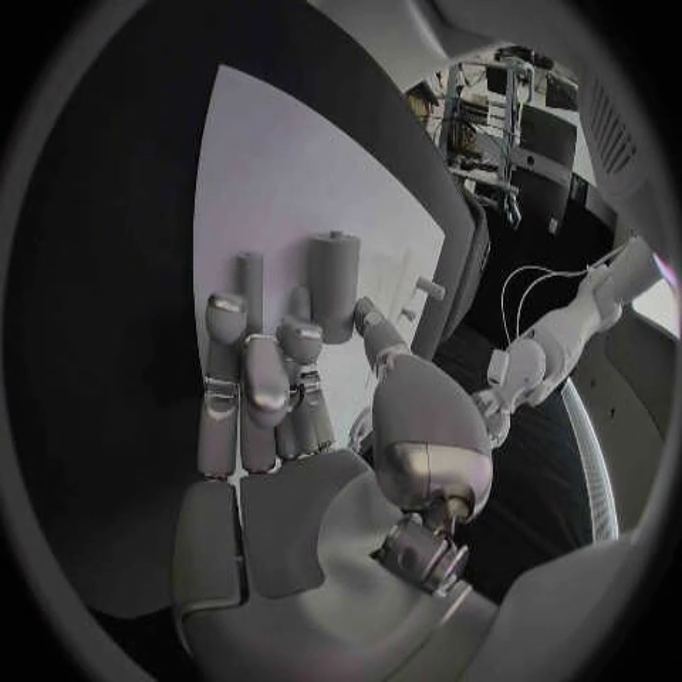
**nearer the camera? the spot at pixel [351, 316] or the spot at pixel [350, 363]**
spot at pixel [351, 316]

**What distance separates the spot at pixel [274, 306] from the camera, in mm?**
131

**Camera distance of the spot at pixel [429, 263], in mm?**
301

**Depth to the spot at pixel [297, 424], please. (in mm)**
98

